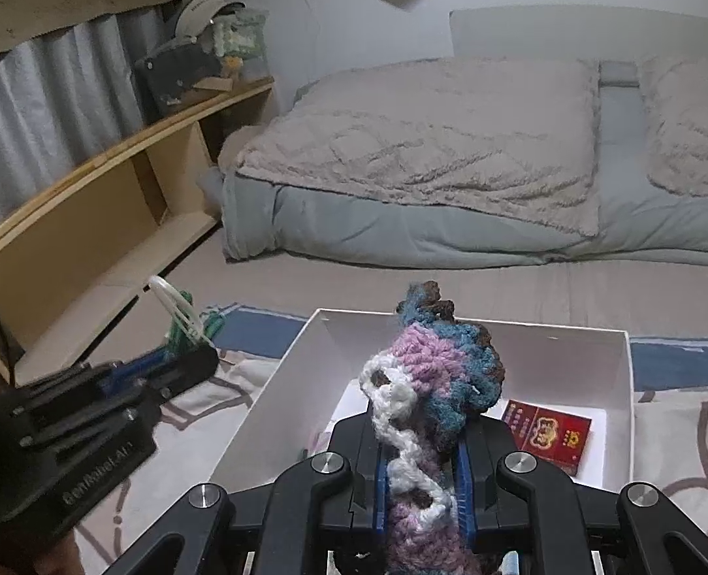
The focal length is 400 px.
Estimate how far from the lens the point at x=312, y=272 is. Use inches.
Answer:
Roughly 29.5 inches.
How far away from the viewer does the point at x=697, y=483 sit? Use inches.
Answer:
Roughly 9.4 inches.
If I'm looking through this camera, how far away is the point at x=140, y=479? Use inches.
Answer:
Roughly 16.6 inches.
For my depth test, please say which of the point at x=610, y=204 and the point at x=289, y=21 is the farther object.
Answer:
The point at x=289, y=21.
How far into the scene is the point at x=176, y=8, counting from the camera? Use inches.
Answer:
Roughly 41.5 inches.
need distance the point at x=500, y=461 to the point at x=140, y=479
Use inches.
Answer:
Roughly 20.0 inches.
